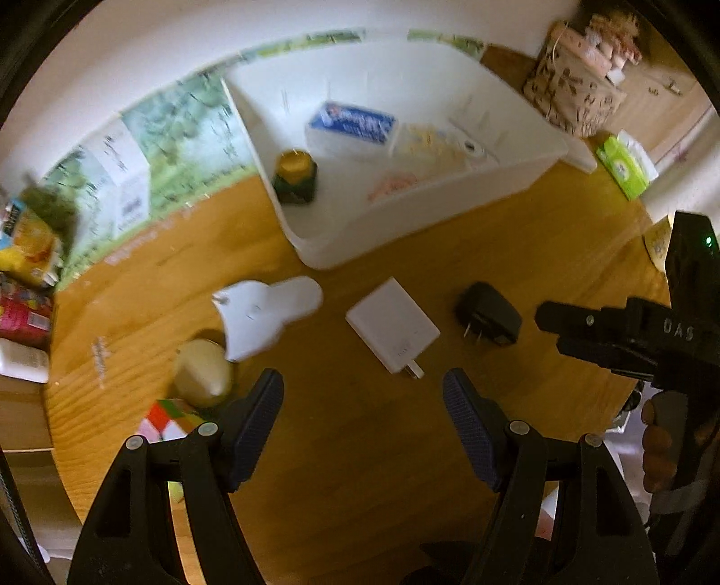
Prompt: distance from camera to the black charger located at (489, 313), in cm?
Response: Roughly 20.3 centimetres.

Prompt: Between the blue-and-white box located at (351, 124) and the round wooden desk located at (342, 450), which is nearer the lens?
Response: The round wooden desk sits closer.

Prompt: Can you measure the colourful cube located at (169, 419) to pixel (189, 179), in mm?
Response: Approximately 249 millimetres.

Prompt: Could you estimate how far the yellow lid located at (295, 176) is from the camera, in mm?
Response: The yellow lid located at (295, 176) sits about 208 millimetres away.

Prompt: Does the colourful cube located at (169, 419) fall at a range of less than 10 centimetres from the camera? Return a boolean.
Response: false

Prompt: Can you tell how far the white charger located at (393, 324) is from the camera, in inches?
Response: I'd estimate 7.6 inches.

